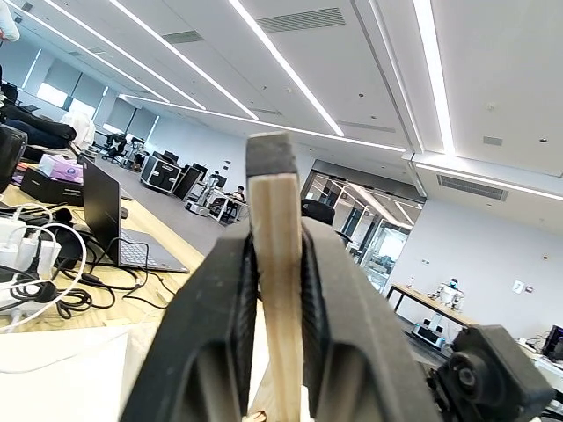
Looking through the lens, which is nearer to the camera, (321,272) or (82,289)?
(321,272)

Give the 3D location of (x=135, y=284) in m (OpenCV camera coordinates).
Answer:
(-0.383, 0.179, 0.709)

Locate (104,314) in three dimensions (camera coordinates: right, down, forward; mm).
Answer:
(-359, 199, 547)

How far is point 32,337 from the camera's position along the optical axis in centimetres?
40.6

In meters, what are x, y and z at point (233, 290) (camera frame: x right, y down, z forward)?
(-0.011, 0.017, 0.061)

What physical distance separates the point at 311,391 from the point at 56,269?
735mm

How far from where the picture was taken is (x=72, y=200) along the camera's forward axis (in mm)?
1053

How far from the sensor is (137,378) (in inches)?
1.93

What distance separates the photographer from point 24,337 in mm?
400

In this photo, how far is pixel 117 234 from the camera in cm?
73.0

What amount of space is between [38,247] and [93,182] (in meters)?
0.385

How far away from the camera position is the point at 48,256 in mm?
513

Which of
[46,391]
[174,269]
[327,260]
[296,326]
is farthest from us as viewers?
[174,269]

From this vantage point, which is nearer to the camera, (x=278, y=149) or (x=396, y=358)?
(x=396, y=358)

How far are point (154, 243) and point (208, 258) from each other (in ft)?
3.677

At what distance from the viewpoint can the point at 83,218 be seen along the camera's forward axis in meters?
0.977

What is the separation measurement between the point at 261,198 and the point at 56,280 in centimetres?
71.3

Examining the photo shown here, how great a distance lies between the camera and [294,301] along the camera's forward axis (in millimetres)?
86

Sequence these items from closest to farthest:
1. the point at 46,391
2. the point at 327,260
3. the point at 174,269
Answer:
the point at 327,260 < the point at 46,391 < the point at 174,269

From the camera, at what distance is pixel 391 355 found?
44 millimetres

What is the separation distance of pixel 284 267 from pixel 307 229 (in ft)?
0.044

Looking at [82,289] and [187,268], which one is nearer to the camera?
[82,289]

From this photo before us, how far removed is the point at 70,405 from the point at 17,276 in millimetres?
275
